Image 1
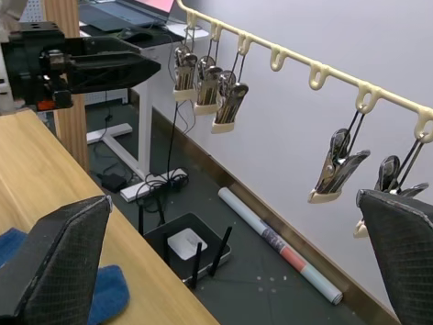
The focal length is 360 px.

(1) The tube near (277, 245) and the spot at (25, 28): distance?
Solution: approx. 113.5 centimeters
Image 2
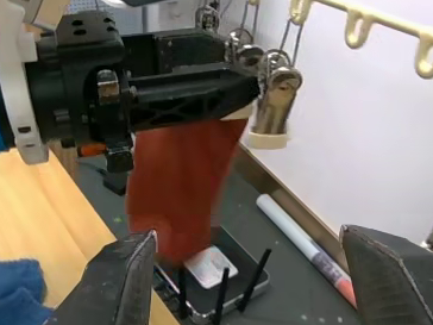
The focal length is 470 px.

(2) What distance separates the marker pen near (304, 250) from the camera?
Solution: approx. 124.1 centimeters
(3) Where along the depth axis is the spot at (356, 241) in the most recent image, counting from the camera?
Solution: approx. 9.6 centimeters
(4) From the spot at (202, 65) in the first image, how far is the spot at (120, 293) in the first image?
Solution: approx. 23.0 centimeters
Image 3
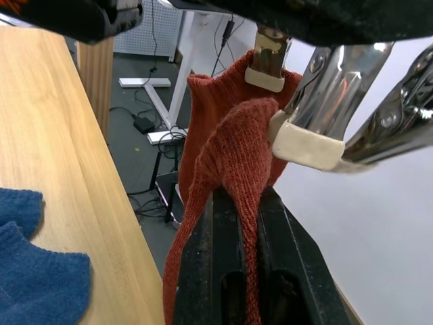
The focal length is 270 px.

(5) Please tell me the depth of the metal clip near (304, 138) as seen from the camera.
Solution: approx. 8.1 centimeters
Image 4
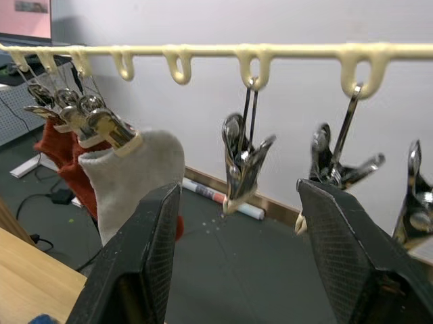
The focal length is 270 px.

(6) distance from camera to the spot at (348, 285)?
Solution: approx. 6.7 centimeters
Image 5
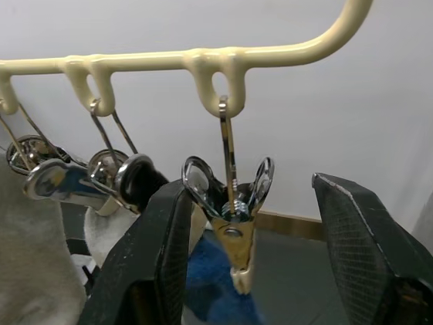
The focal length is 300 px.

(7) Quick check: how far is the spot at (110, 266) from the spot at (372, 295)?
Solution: approx. 5.8 centimeters
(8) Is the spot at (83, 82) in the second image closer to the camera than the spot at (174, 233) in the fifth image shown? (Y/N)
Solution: N
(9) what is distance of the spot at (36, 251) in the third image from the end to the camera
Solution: approx. 19.5 centimeters
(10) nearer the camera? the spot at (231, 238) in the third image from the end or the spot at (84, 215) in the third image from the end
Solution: the spot at (231, 238) in the third image from the end
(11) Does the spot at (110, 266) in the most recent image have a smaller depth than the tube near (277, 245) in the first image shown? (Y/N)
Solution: Y
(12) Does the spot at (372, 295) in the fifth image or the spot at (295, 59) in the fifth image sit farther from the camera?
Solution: the spot at (295, 59) in the fifth image
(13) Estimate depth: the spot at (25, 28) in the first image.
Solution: approx. 23.9 centimeters
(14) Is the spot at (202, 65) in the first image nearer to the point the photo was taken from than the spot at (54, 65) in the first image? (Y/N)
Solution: N
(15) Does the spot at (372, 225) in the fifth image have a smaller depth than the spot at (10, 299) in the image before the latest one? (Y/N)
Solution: Y
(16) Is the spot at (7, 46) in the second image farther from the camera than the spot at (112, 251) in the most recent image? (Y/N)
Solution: Y
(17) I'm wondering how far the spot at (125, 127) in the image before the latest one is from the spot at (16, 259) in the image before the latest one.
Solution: approx. 27.1 centimeters
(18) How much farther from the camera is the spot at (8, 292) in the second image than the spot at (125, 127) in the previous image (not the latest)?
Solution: 16.6 centimeters
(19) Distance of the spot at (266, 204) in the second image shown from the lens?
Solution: approx. 135.0 centimeters
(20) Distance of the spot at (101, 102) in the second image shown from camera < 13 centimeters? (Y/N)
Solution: N
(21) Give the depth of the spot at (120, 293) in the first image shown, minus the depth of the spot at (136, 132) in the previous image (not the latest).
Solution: 15.6 centimeters
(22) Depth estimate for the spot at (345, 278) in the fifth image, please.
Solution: approx. 7.8 centimeters
